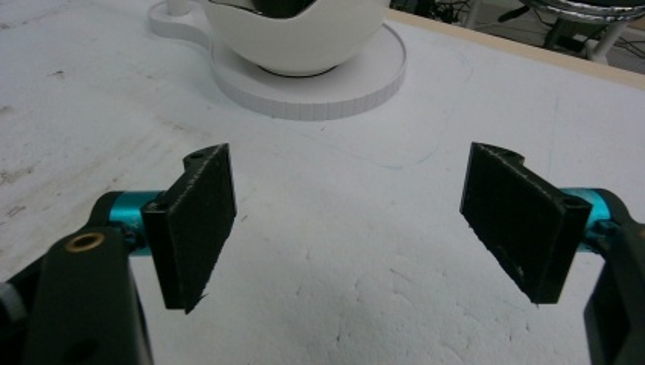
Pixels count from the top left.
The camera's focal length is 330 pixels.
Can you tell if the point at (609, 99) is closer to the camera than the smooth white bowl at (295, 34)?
Nope
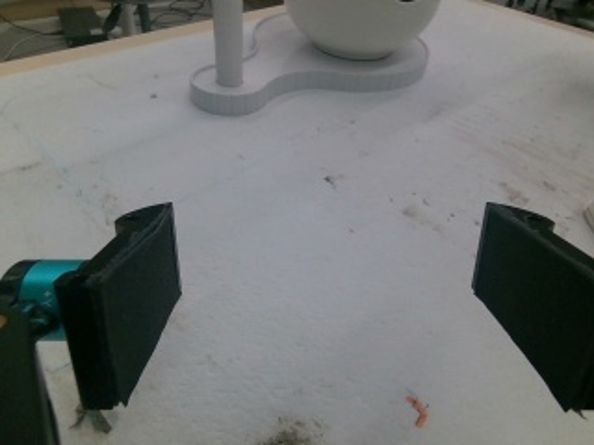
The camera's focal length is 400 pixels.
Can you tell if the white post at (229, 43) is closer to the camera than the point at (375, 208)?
Nope
